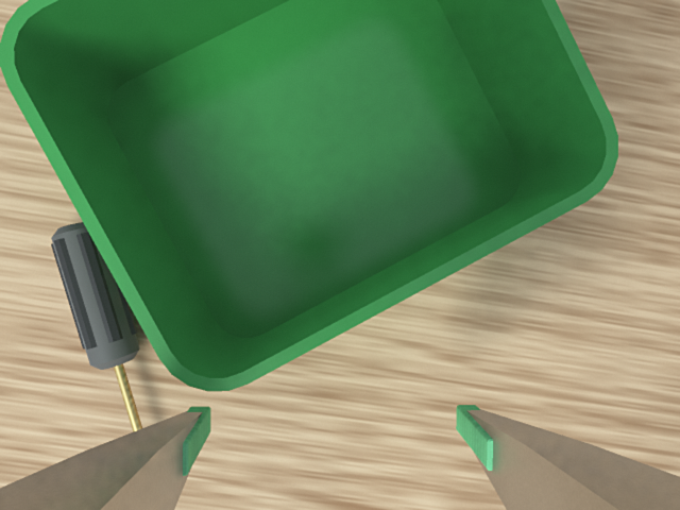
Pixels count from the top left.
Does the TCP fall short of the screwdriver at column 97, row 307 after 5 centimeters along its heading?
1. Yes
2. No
2. No
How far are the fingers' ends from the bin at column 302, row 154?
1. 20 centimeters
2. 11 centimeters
2. 11 centimeters
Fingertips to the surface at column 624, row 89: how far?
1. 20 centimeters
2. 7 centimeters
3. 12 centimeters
1. 20 centimeters
